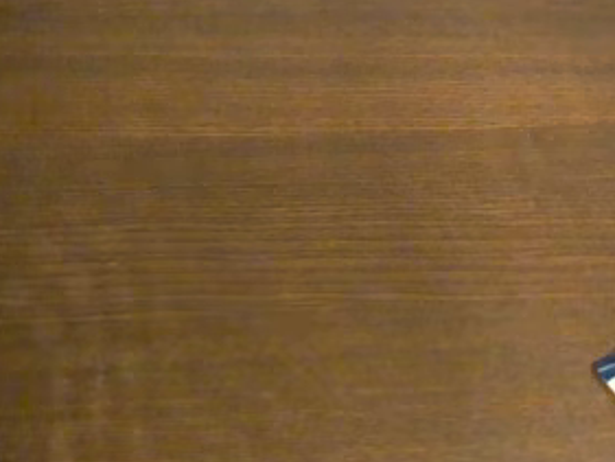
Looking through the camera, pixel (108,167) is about 17 inches away.
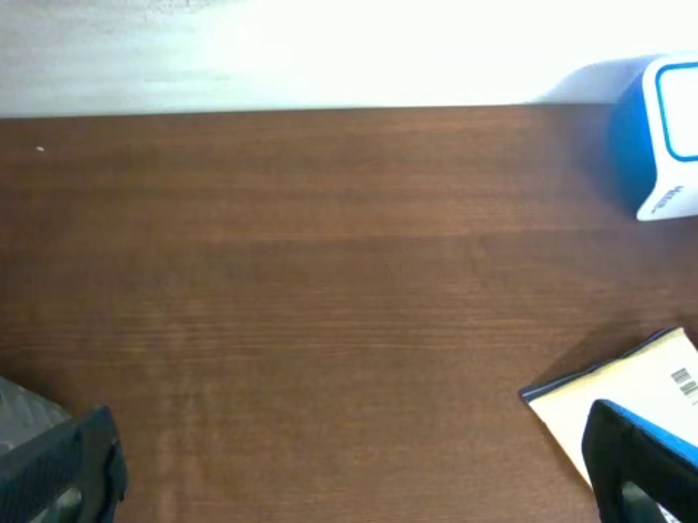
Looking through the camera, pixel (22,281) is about 16 inches away.
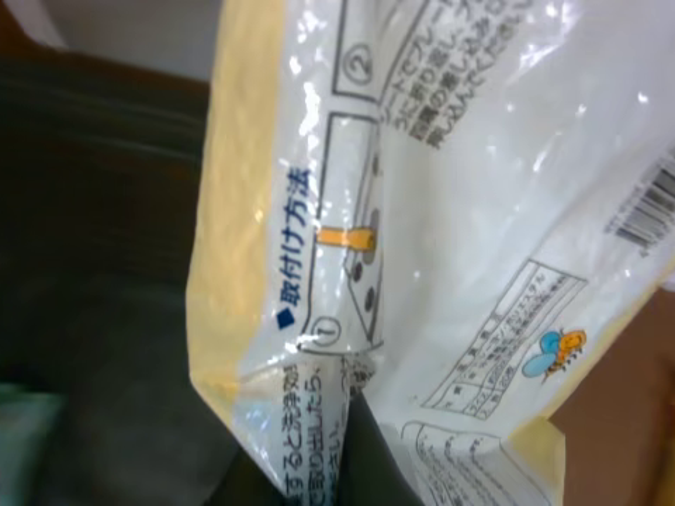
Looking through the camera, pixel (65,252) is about 17 inches away.
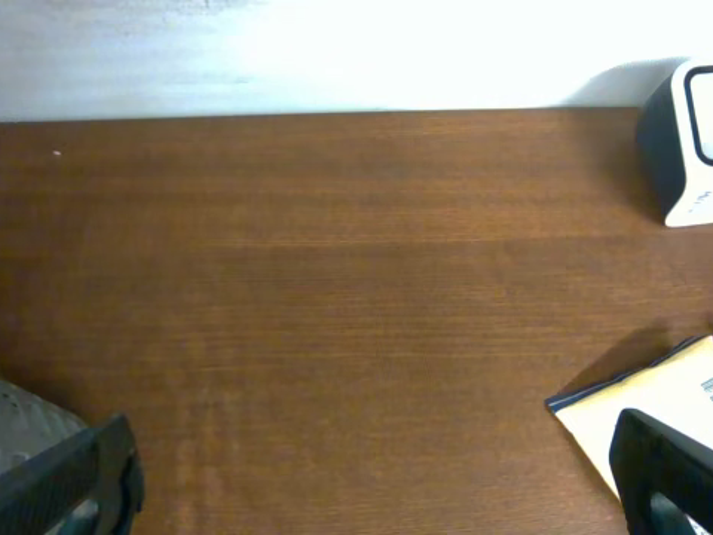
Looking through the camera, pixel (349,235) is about 17 inches away.
